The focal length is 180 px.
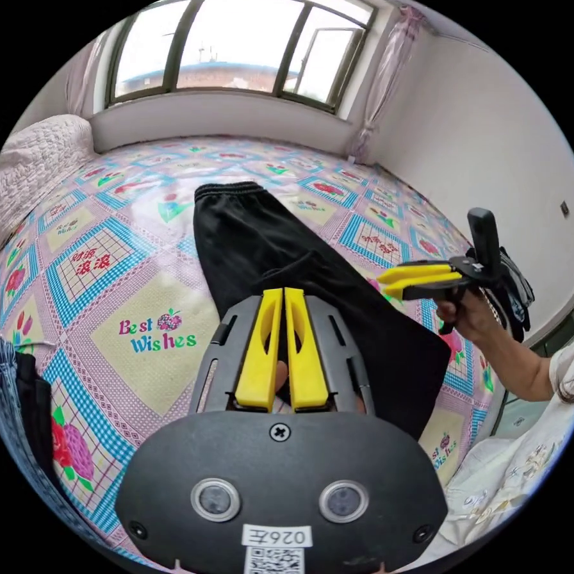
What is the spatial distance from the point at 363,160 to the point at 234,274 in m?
1.852

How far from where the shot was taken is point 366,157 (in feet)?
4.511

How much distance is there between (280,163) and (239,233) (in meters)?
0.589

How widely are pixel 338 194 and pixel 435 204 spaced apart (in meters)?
1.260

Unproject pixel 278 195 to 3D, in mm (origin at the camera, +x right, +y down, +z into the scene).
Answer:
(-22, -236, 435)

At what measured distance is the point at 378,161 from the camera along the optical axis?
4.847 ft

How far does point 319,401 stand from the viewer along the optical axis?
0.060 meters

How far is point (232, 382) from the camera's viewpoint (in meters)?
0.065

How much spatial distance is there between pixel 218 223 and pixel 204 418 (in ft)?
0.942

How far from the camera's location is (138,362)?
15.0 cm

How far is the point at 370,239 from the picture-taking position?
418mm

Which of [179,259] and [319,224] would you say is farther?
[319,224]

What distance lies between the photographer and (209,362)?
0.236 feet

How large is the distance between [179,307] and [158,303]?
0.031 metres

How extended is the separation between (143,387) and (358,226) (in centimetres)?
53.5

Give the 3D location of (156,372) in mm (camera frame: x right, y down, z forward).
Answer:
(-142, 91, 151)

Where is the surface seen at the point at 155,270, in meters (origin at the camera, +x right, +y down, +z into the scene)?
(-0.197, -0.026, 0.229)

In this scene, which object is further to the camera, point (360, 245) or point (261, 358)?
point (360, 245)

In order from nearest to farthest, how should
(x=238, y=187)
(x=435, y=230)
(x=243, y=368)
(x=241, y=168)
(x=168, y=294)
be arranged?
(x=243, y=368)
(x=168, y=294)
(x=238, y=187)
(x=241, y=168)
(x=435, y=230)

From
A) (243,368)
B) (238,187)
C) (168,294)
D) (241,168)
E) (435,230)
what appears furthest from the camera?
(435,230)

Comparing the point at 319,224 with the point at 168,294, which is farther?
the point at 319,224

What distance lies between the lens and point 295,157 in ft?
2.666

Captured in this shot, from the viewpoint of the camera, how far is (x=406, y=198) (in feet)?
3.213
